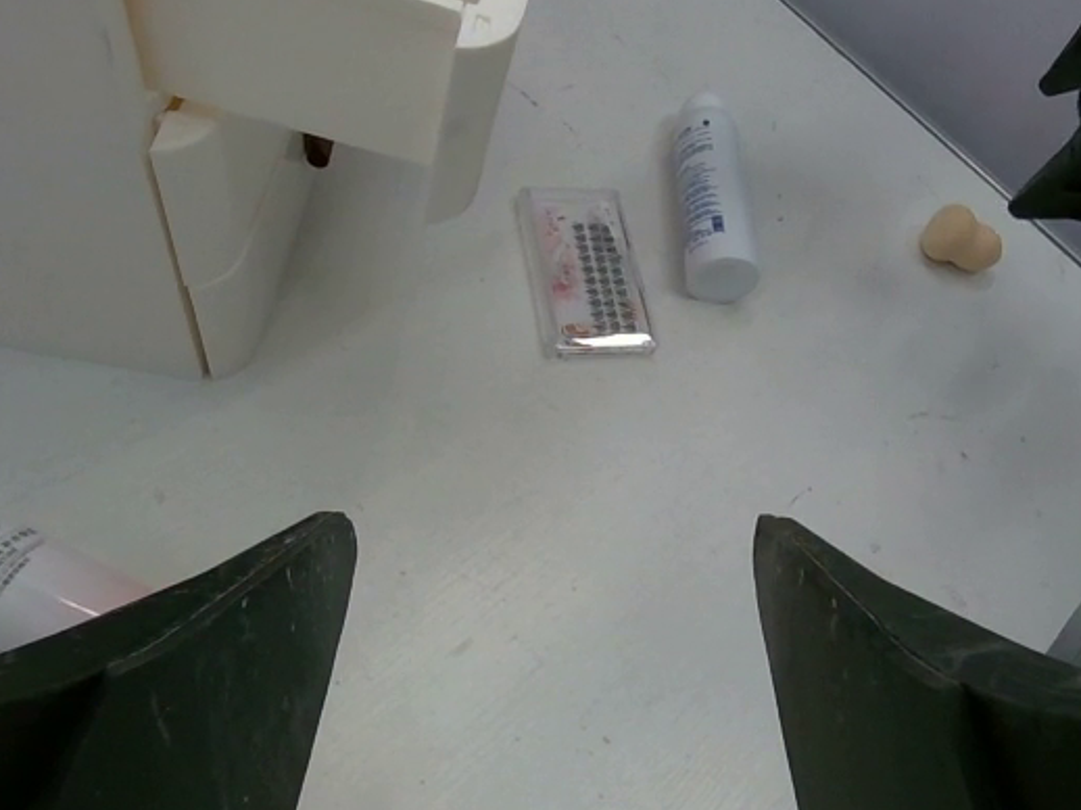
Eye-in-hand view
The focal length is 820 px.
Operator: Which way, left or right, should the white bottle at (723, 272) be pushed, as seen from the camera, to bring it to the middle of the picture?
Robot: left
Operator: To tow the drawer at (355, 38) closer to the centre of the photo, which side of it should the rope be tied to, left or right?
Robot: right
